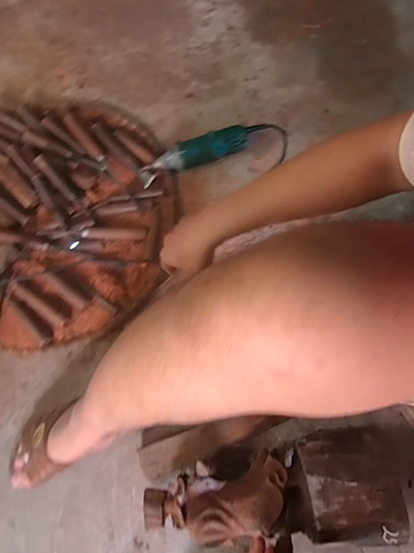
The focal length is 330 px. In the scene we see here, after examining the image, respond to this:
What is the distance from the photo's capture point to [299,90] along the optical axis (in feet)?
2.307

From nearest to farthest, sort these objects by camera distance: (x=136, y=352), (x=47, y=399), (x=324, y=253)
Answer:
1. (x=324, y=253)
2. (x=136, y=352)
3. (x=47, y=399)

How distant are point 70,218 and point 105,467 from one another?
1.441 feet

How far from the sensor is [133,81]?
27.80 inches

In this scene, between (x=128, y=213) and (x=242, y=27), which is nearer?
(x=128, y=213)

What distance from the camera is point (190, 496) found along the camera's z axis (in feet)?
1.617

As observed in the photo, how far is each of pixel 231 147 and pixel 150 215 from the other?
21.0cm

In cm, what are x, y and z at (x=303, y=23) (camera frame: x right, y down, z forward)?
(21.6, -57.1, 73.3)

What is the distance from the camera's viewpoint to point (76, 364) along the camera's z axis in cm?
61.6

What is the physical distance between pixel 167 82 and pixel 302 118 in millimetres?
305

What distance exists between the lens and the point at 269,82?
70.9cm

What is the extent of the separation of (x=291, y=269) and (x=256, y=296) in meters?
0.026

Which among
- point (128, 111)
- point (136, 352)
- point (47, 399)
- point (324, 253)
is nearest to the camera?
point (324, 253)

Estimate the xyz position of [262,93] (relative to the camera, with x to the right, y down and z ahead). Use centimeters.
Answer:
(11.7, -39.6, 70.6)

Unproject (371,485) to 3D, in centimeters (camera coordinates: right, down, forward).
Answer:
(21.2, 26.9, 45.7)

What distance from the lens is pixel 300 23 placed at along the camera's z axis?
73.1cm

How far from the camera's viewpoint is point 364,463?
0.473m

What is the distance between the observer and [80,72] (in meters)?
0.696

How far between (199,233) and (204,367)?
24.3cm

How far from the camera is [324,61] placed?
2.323 ft

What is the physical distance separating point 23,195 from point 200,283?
0.551 m

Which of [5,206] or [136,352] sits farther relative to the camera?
[5,206]
